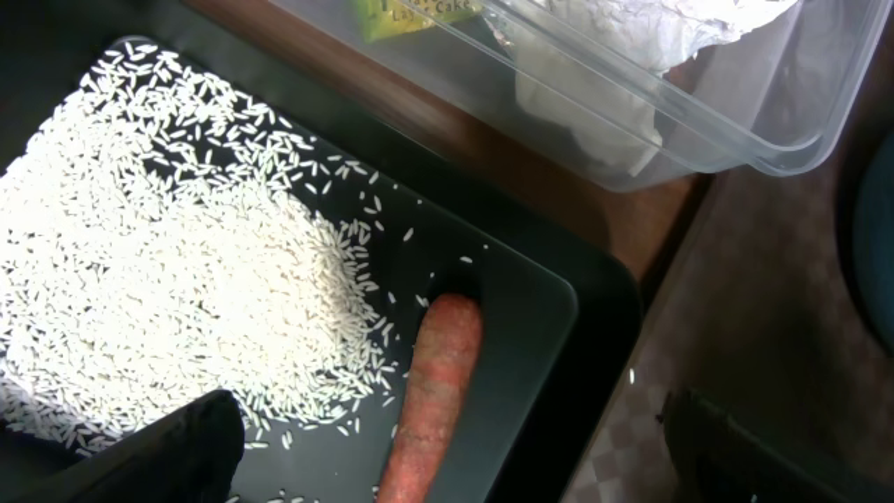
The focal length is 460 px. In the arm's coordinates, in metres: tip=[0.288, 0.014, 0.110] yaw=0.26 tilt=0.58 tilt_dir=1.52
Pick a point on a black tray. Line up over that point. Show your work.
Black tray: pixel (553, 288)
Going straight down, the gripper lands at: (399, 348)
Gap right in the picture ≈ 0.075 m
Gap up in the picture ≈ 0.028 m
Picture right, in the arm's axes = (cos(yaw), sin(yaw)) = (cos(0.26), sin(0.26)) = (0.966, 0.257)
Picture up, in the arm's axes = (-sin(yaw), cos(yaw)) = (-0.257, 0.966)
Move = gap right × picture right + gap up × picture up = 0.075 × (0.966, 0.257) + 0.028 × (-0.257, 0.966) = (0.065, 0.046) m
Goal = tip + move = (0.288, 0.014) + (0.065, 0.046) = (0.353, 0.060) m
Distance to move = √(0.065² + 0.046²) = 0.080 m
Lined up already (within 0.02 m)? 0.080 ≥ 0.02, so no
